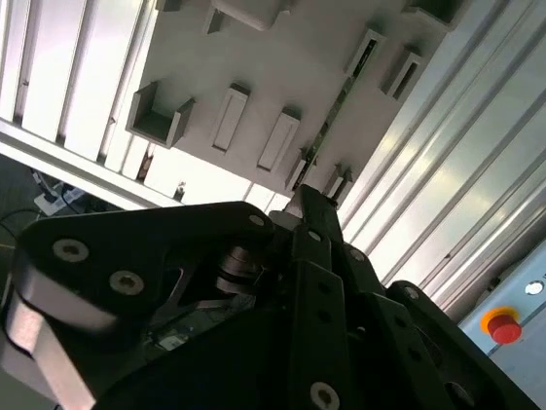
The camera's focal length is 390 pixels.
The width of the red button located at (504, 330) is 2.7 cm.
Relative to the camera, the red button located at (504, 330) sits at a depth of 37.8 cm.
